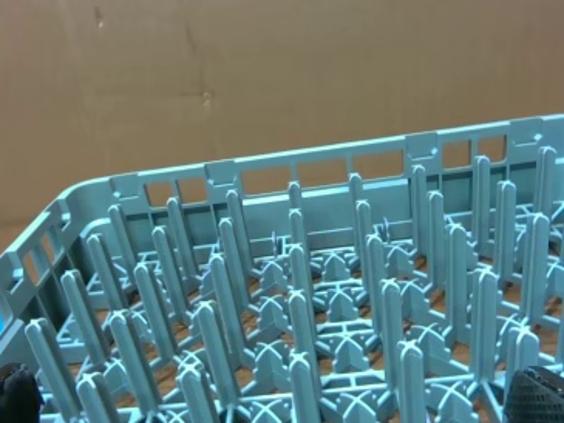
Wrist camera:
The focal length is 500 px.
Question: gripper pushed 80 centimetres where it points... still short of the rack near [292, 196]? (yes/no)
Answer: No.

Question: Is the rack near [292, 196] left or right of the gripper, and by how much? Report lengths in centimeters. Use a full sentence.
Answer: Centering the tool tip on the rack near [292, 196] calls for a sideways translation of 1.6 centimetres to the right.

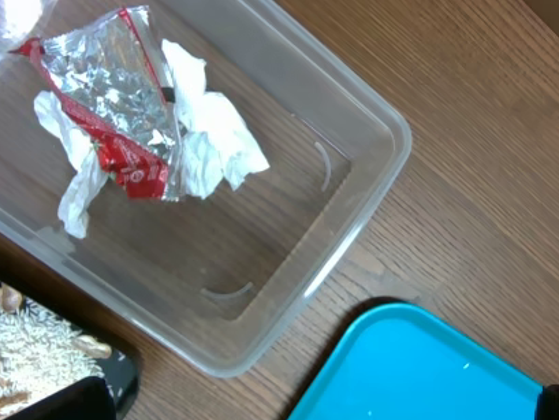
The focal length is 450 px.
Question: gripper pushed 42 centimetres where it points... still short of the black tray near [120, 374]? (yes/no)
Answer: No.

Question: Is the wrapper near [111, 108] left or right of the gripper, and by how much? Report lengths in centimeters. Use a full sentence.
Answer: Centering the tool tip on the wrapper near [111, 108] calls for a sideways translation of 13.4 centimetres to the left.

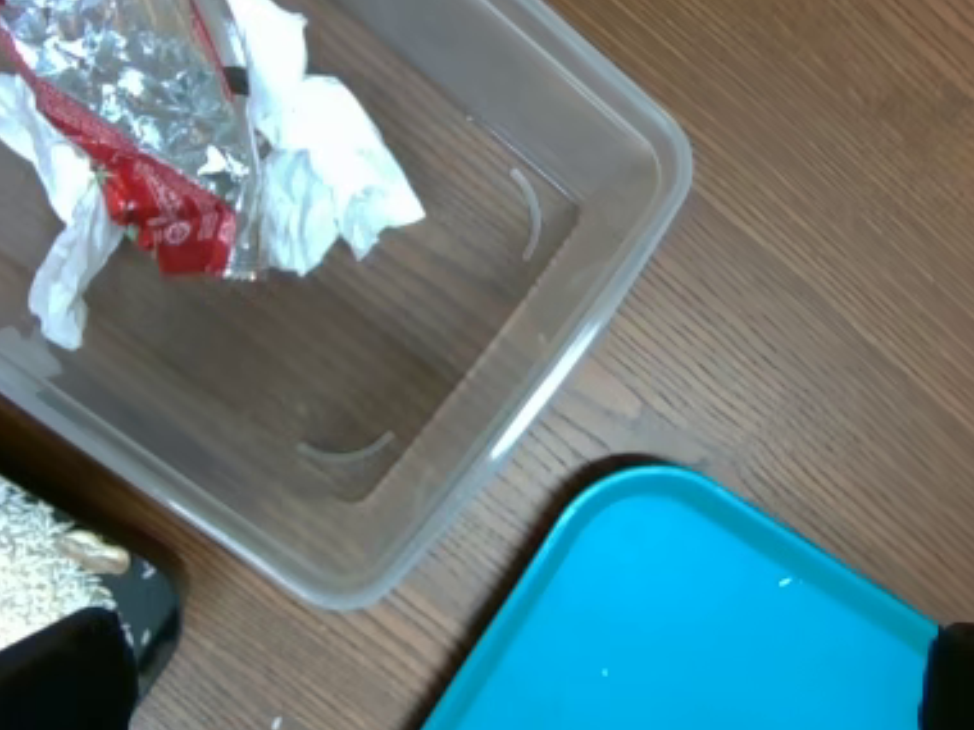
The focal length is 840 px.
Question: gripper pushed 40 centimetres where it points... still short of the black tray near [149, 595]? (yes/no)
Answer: No.

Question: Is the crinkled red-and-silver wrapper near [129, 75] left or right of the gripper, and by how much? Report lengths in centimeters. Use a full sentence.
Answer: Centering the tool tip on the crinkled red-and-silver wrapper near [129, 75] calls for a sideways translation of 13.3 centimetres to the left.

